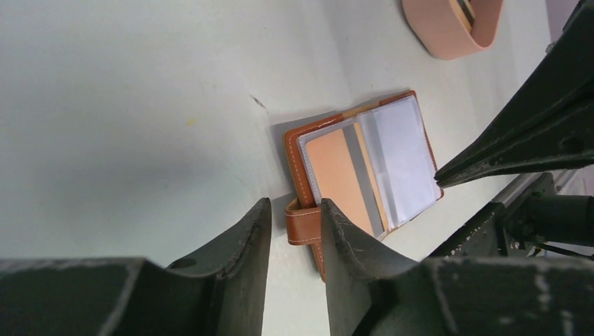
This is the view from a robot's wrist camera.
[request] The surface at (291, 214) is how far from the surface at (445, 24)?
[reply] approx. 0.209 meters
[request] Depth to the surface at (445, 24), please.
[reply] approx. 0.250 meters
[request] between the surface at (351, 197) and the surface at (125, 197) which is further from camera
[reply] the surface at (351, 197)
[request] Give me the depth of the surface at (291, 214).
[reply] approx. 0.175 meters
[request] distance camera the surface at (319, 19)
[reply] approx. 0.213 meters
[request] Estimate how far from the lens the surface at (568, 211) is.
[reply] approx. 0.365 meters
[request] I want to know how far the surface at (163, 57) is from the camera.
[reply] approx. 0.152 meters
[request] From the surface at (351, 197), how far is the surface at (163, 57)?
[reply] approx. 0.142 meters
